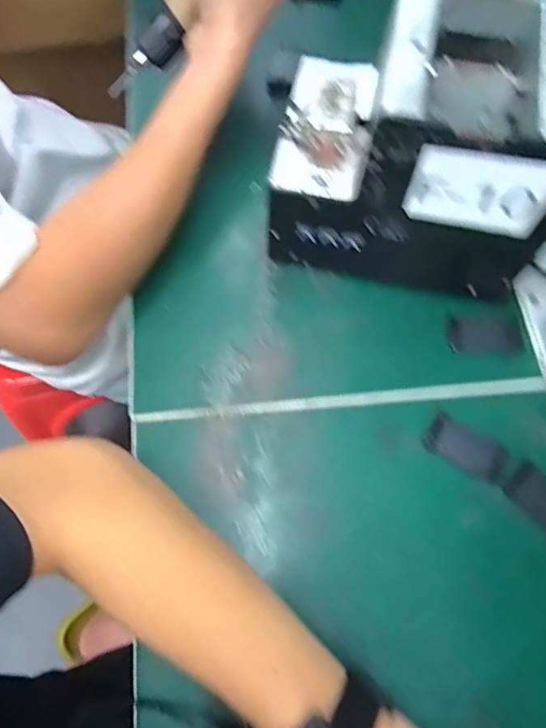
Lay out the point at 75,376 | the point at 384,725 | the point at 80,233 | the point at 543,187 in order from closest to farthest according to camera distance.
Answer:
1. the point at 384,725
2. the point at 543,187
3. the point at 80,233
4. the point at 75,376

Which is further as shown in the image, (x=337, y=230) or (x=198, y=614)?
(x=337, y=230)

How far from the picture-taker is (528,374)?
37.2 centimetres

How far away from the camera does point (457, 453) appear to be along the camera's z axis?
33.9 centimetres

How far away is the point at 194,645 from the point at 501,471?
0.224m

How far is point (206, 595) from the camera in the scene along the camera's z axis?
25.5 centimetres

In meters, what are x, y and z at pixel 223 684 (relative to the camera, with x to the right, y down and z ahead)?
(-0.024, 0.156, 0.236)

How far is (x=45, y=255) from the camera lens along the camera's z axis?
1.022 feet

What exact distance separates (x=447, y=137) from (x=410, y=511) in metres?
0.225

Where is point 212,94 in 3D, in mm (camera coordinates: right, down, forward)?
(-43, -192, 369)

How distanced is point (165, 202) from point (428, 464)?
0.257 m

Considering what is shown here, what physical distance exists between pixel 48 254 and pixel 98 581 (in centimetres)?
19.5

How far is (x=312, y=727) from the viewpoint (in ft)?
0.725

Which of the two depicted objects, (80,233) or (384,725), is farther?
(80,233)

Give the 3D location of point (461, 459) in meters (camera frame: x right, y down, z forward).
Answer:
(0.127, 0.066, 0.338)

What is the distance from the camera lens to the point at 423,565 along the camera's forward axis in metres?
0.321

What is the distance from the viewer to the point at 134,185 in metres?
0.340

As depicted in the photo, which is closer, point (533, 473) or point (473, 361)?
point (533, 473)

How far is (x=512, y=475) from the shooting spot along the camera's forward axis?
33.6 cm

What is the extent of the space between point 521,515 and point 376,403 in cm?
11.7

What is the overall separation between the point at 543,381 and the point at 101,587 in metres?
0.323

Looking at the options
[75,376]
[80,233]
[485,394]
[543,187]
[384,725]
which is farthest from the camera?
[75,376]

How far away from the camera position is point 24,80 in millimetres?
690
